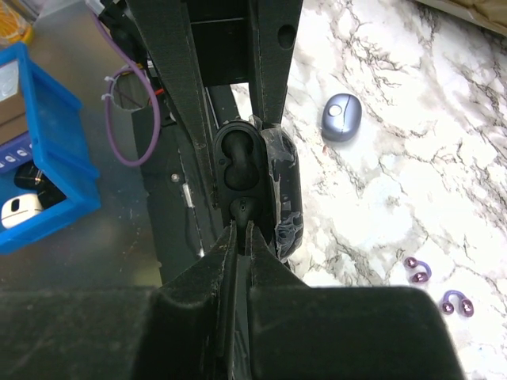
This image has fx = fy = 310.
[request] What forward advance puts the fingertips level with the blue bin at <55, 130>? Give it in inches. Leave out the unit.
[reply] 9.7
[request] Say whether the blue bin at <55, 130> is left of the gripper. (yes/no)
[reply] yes
